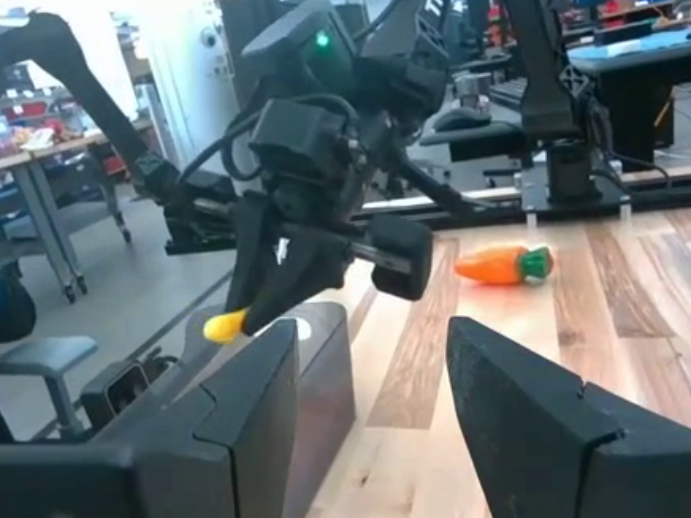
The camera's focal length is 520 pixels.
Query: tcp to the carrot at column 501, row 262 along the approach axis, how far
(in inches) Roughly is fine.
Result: About 15 inches.
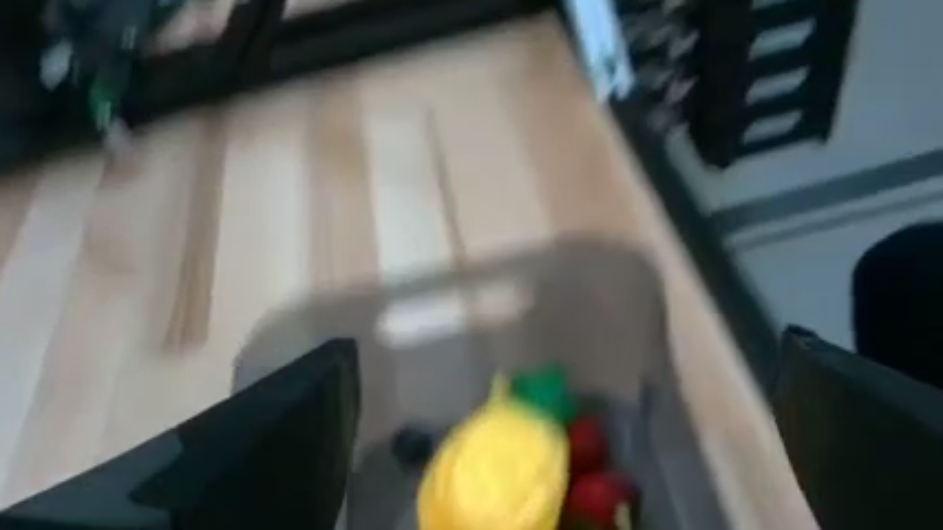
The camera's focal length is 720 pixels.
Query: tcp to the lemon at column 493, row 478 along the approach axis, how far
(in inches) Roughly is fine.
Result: About 3 inches.
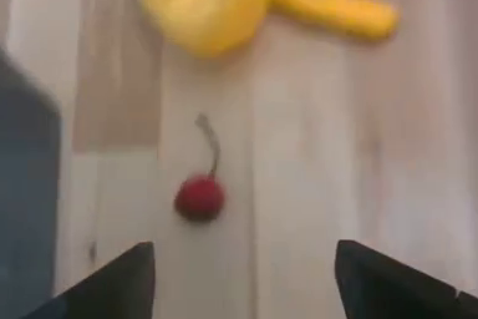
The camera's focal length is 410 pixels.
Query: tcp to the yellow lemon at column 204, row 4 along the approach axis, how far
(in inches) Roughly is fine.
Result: About 3 inches.
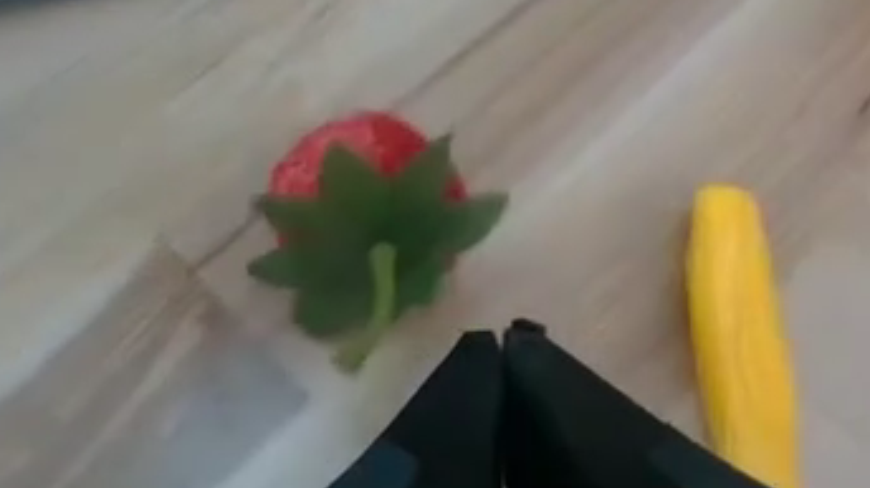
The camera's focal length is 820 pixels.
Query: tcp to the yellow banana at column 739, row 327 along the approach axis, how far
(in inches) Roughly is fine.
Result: About 1 inch.
